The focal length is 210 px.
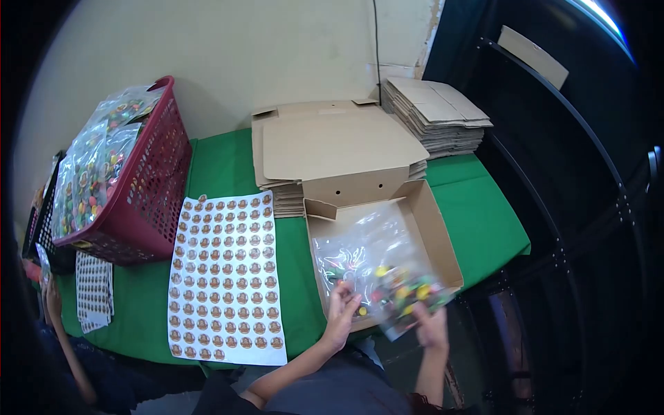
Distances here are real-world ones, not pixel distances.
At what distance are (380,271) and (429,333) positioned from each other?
0.495 ft

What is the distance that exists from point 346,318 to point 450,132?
0.711 m

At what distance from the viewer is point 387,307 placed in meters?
0.329

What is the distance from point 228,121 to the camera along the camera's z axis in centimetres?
70.9

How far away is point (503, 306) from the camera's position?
1135 mm

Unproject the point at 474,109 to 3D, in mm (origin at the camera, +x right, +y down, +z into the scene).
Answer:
(581, -385, 701)

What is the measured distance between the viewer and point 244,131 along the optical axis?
730mm

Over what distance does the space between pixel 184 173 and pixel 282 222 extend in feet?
1.276

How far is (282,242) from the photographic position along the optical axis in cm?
52.9

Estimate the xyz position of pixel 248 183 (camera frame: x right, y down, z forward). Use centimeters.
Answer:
(-27.9, -5.5, 62.2)

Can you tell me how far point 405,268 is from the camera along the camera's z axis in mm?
344

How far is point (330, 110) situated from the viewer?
0.725 m

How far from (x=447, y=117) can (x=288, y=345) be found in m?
0.831

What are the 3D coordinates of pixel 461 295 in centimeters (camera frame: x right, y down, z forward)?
(81.4, 62.1, 111.2)

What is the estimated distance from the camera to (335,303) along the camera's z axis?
326 mm

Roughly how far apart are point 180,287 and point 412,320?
544 millimetres

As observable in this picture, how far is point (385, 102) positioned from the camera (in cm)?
81.3
